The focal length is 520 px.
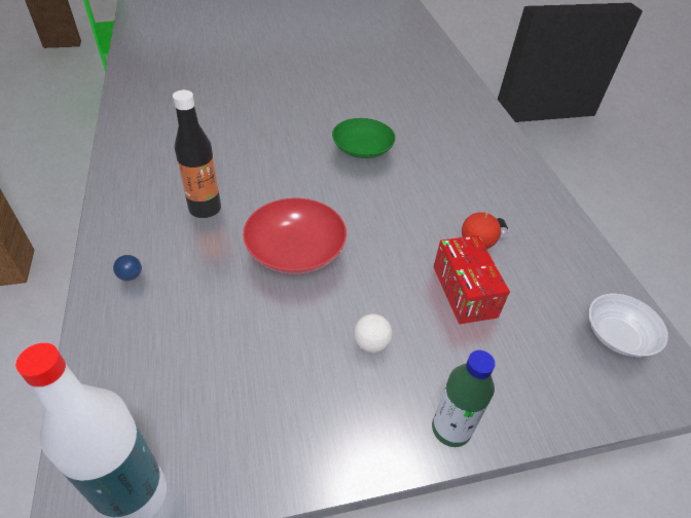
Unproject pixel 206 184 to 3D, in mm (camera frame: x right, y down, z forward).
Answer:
(-242, -130, 907)

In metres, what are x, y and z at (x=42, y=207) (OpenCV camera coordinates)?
(-1.090, -0.187, 1.891)

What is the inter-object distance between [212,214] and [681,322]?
1.545m

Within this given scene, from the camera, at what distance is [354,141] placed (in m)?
1.141

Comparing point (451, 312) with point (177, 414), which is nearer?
point (177, 414)

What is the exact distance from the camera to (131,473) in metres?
0.527

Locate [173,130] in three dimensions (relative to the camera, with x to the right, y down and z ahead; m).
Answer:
(-0.376, -0.282, 1.141)

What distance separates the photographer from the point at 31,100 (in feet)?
7.728

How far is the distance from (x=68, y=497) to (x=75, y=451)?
217mm

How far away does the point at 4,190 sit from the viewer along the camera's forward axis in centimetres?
194.0

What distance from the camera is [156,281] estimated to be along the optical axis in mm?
852

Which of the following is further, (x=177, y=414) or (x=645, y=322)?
(x=645, y=322)

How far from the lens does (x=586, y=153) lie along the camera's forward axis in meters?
2.299

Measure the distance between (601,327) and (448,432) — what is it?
343mm

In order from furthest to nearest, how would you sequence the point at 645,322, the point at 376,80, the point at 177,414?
the point at 376,80
the point at 645,322
the point at 177,414

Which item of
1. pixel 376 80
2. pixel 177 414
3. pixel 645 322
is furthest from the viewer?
pixel 376 80

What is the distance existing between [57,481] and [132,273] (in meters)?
0.312

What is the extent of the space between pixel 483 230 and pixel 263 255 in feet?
1.247

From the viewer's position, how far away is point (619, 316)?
2.757 ft

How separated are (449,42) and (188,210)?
3.189 feet

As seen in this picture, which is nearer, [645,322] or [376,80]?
[645,322]

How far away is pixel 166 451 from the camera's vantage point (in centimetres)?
66.4

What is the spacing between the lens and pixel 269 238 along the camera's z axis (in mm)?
922
